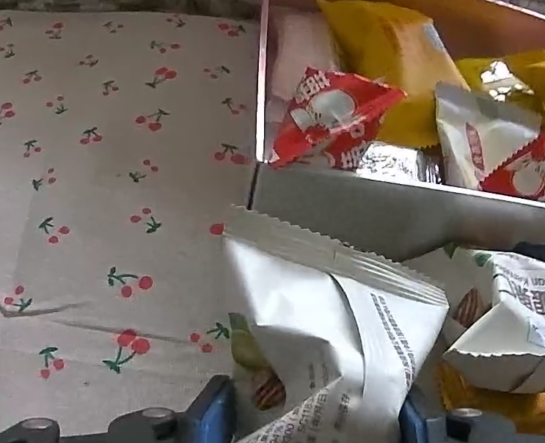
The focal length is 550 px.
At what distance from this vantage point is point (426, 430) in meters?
0.101

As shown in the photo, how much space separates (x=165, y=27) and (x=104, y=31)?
0.123 ft

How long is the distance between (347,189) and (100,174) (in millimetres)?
113

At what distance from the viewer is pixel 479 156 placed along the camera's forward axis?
0.798ft

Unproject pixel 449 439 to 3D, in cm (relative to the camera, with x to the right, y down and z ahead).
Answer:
(3.5, 4.3, 9.8)

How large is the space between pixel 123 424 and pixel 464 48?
13.12 inches

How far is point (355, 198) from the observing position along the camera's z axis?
192 mm

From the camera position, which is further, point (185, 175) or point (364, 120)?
point (185, 175)

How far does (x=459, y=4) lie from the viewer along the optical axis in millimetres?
327

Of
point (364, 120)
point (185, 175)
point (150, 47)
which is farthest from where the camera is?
point (150, 47)

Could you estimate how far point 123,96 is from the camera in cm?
27.3

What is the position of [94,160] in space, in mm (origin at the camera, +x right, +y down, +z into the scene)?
(-81, -29, 241)

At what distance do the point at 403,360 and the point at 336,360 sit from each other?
18 mm

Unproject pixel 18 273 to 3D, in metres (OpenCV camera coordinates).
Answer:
(-0.099, 0.019, 0.196)

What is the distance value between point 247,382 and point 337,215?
0.082 meters

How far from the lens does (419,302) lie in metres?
0.148

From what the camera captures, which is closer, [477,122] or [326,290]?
[326,290]

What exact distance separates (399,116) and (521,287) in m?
0.109

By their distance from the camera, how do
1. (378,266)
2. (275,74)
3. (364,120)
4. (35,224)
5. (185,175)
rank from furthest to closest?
1. (275,74)
2. (185,175)
3. (35,224)
4. (364,120)
5. (378,266)

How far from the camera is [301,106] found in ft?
0.625

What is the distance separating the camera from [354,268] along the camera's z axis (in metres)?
0.149

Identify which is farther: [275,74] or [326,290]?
[275,74]

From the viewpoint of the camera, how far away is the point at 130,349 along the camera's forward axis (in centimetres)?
18.4
